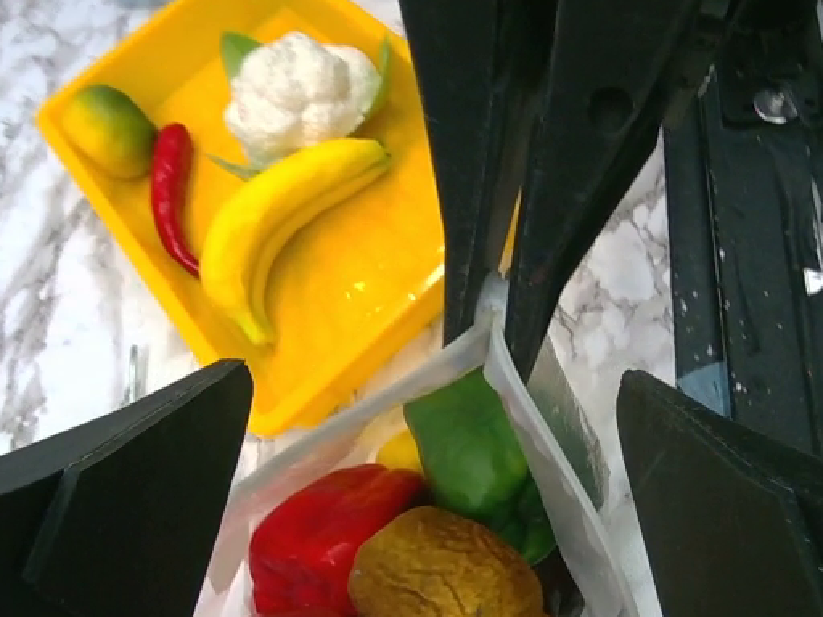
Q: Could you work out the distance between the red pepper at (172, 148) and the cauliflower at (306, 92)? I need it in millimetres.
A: About 148 millimetres.
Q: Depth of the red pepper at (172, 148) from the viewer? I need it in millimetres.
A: The red pepper at (172, 148) sits about 504 millimetres away.
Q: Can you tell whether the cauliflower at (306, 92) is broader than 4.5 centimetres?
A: Yes
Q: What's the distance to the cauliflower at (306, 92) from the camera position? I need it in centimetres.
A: Approximately 42.9 centimetres.
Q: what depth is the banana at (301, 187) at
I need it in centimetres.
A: Roughly 41.9 centimetres.
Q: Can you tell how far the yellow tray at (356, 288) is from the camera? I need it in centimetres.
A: It's roughly 44.8 centimetres from the lens.
